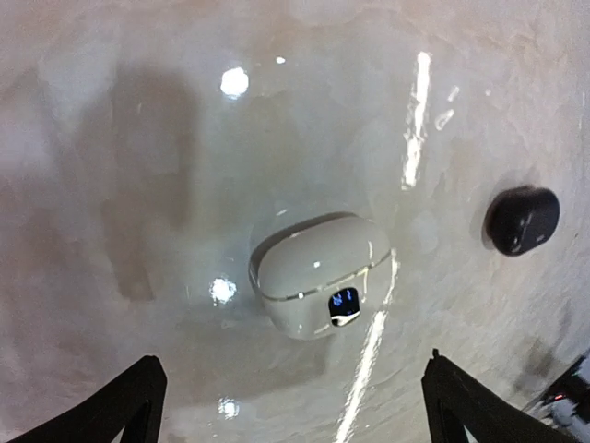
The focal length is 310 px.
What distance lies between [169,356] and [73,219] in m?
0.074

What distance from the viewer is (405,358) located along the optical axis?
0.592 feet

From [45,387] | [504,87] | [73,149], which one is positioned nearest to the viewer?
[73,149]

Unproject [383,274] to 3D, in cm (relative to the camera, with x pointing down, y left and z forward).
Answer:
(2.2, -3.6, 11.9)

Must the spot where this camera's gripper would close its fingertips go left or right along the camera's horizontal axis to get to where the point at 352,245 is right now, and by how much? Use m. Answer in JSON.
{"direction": "right", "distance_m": 0.021}

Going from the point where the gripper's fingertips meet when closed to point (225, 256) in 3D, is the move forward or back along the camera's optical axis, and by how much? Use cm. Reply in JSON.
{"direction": "forward", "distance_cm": 2.6}

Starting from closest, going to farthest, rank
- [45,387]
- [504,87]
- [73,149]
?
[73,149] → [45,387] → [504,87]

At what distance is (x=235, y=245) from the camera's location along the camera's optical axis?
0.119 m

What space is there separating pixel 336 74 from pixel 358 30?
20mm

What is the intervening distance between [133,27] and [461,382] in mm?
149

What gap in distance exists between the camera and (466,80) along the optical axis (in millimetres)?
126

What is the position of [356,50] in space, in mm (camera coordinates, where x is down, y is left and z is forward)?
(-64, -24, 107)

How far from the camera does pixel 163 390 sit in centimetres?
9.5

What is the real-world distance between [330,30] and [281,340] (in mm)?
135

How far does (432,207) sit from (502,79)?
8.4 centimetres

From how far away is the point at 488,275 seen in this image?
0.181 m

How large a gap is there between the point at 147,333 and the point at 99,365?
34 millimetres

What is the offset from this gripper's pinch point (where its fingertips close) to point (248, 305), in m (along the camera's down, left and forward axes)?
(-0.016, 0.019, 0.037)

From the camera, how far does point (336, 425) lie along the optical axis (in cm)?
18.6

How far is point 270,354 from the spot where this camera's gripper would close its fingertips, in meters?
0.054

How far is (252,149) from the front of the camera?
0.356 feet

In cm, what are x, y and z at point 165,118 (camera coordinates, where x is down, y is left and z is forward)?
(-3.3, 4.2, 9.5)

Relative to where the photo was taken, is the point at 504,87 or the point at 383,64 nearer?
the point at 383,64

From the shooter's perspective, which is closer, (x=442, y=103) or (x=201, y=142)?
(x=201, y=142)

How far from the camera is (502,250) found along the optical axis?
0.509 ft

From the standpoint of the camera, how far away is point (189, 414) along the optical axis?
14.3 cm

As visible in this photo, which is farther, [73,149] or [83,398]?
[83,398]
